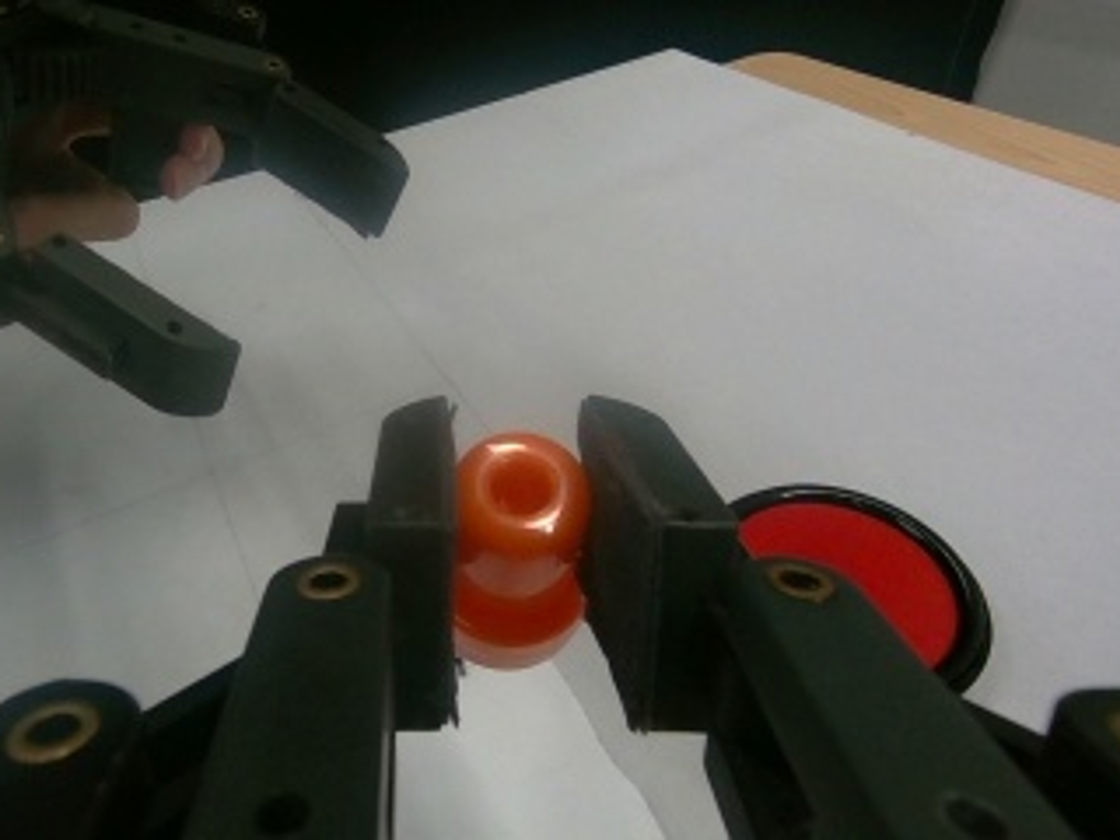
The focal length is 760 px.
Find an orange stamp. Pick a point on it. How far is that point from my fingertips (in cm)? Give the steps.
Where the fingertips would meet: at (510, 463), depth ≈ 11.2 cm
Orange stamp: at (516, 540), depth ≈ 9.1 cm
Ahead = object depth - fingertip depth = 9.1 - 11.2 = -2.1 cm
Right of the fingertips ≈ -0.1 cm
Down from the fingertips ≈ 0.8 cm
Distance = √(ahead² + right² + down²) = √((-2.1)² + (-0.1)² + 0.8²) = 2.2 cm
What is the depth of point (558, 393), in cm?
27.8
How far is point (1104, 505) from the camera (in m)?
0.214
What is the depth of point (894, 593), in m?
0.188
